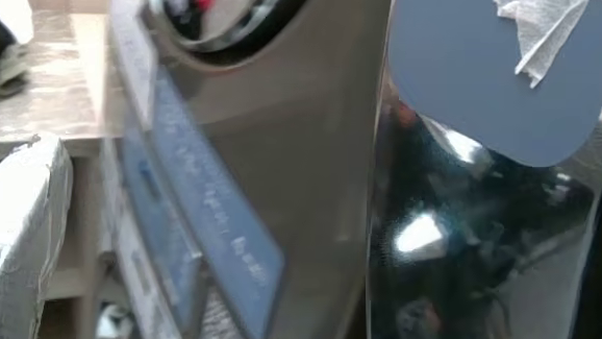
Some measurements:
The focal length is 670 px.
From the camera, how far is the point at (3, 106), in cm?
110.4cm
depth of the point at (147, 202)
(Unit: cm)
78.0cm
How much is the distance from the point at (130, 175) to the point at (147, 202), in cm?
7.1cm
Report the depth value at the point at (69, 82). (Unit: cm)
120.7cm
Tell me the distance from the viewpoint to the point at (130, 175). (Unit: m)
0.834m
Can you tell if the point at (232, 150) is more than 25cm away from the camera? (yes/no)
Yes
